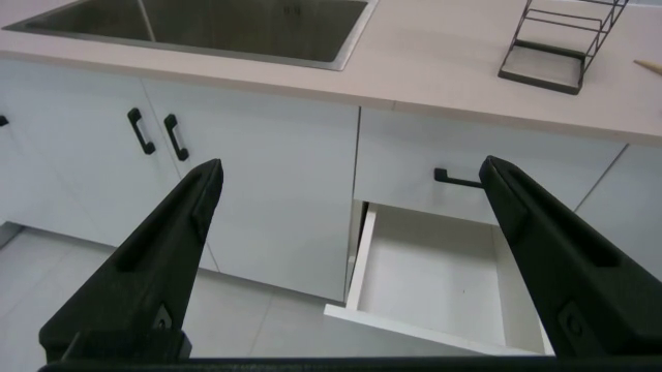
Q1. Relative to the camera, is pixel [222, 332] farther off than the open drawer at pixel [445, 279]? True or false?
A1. true

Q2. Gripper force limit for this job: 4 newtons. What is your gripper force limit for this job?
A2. 4 newtons

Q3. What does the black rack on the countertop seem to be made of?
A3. Metal wire

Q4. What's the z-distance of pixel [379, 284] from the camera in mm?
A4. 738

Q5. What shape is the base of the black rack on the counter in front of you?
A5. The base of the rack is a rectangular frame.

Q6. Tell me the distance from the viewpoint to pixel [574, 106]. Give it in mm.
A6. 488

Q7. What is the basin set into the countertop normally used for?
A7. Washing dishes

